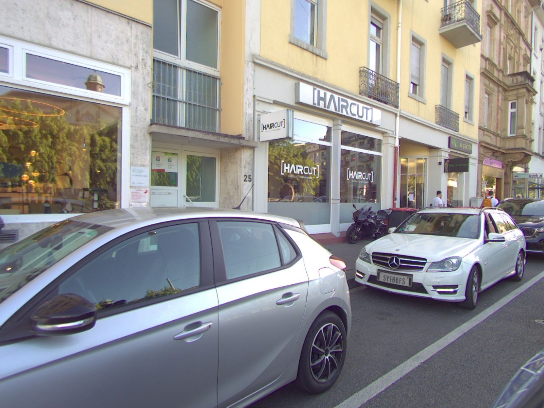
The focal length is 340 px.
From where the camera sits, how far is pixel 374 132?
1175 centimetres

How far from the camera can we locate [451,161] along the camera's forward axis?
15.4 metres

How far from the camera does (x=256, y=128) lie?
7.96m

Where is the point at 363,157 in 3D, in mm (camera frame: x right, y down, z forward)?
(3940, -1945, 14712)

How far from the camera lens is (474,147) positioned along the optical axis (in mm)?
17501

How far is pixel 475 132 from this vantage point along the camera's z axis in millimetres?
18021

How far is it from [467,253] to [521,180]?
26832mm

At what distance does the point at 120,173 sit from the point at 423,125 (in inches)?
478

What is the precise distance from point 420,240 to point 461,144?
521 inches

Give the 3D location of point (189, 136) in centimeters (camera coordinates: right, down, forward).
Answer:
(-166, -132, 673)

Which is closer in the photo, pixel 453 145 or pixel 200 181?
pixel 200 181

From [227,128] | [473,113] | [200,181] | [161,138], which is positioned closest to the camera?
[161,138]

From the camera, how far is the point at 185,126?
21.2 feet

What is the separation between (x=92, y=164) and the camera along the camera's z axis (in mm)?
7952

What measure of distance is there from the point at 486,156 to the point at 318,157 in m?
13.5

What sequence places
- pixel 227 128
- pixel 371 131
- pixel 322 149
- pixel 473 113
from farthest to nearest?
pixel 473 113, pixel 371 131, pixel 322 149, pixel 227 128

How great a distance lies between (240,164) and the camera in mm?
7748

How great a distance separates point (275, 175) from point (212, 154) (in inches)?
296

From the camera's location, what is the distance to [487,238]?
547 cm

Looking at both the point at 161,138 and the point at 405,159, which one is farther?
the point at 405,159

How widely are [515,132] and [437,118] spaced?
10.6m

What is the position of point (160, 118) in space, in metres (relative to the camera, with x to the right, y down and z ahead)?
(-2.38, -1.76, 7.11)

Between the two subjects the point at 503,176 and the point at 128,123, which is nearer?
the point at 128,123
